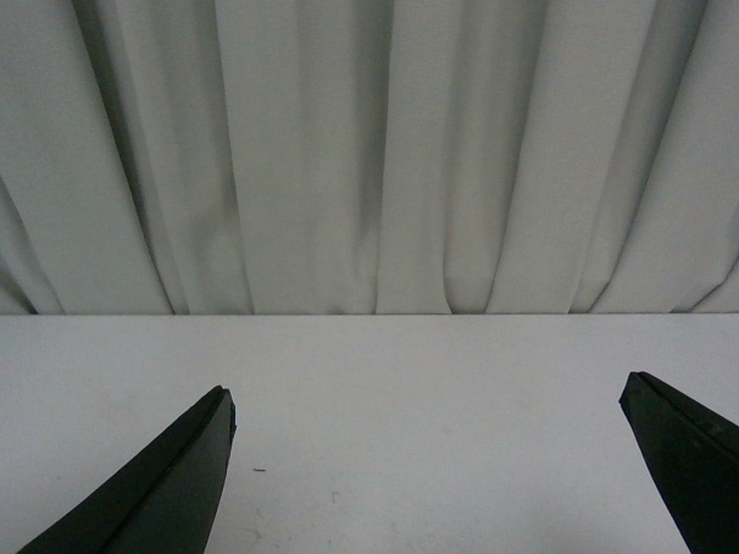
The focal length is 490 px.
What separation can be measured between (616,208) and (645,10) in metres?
0.183

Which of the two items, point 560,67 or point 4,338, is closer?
point 560,67

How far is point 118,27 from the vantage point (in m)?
0.395

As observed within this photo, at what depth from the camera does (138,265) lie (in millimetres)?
523

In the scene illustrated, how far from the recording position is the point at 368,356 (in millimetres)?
510

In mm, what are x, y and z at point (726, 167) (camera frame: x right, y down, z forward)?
(319, -98, 432)

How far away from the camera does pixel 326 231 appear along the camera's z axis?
1.606ft

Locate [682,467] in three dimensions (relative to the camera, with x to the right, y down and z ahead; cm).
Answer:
(5.2, 3.2, 8.0)

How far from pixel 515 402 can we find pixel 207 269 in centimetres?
34.7

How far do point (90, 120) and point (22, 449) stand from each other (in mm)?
293

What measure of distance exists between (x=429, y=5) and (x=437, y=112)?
0.080m

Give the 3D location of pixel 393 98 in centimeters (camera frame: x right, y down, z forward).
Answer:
(1.9, -14.6, 39.8)

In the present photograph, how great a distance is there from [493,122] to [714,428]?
39.7 centimetres

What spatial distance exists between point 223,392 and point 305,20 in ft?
1.164

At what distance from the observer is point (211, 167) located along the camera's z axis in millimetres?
461

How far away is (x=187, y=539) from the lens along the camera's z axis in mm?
84

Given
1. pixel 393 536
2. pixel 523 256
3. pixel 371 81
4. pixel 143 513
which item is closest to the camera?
pixel 143 513

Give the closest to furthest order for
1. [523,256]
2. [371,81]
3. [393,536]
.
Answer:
[393,536], [371,81], [523,256]

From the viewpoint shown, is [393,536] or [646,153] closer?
[393,536]

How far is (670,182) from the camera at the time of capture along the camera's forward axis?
0.444 m

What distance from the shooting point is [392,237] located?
1.596 ft

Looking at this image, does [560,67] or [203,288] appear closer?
[560,67]

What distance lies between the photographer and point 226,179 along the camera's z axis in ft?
1.542
